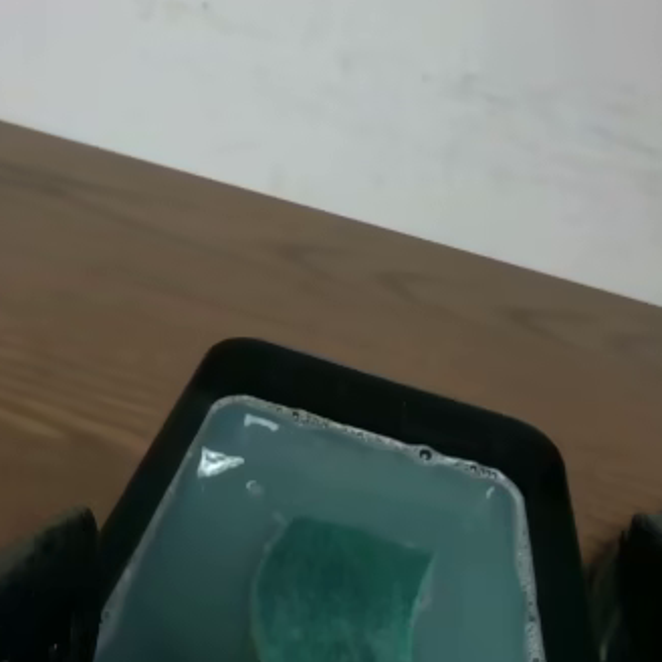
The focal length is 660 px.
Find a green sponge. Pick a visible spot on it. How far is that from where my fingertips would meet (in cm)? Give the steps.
Where the fingertips would meet: pixel (355, 546), depth ~ 9.5 cm
Green sponge: pixel (342, 578), depth ~ 25.1 cm
Forward = object depth - fingertip depth = 25.1 - 9.5 = 15.6 cm
Right of the fingertips ~ -0.7 cm
Down from the fingertips ~ 6.8 cm
Straight-line distance = sqrt(forward**2 + right**2 + down**2) = sqrt(15.6**2 + (-0.7)**2 + 6.8**2) = 17.0 cm
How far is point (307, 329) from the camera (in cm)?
45.1
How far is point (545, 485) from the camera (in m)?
0.345
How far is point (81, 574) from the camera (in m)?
0.090
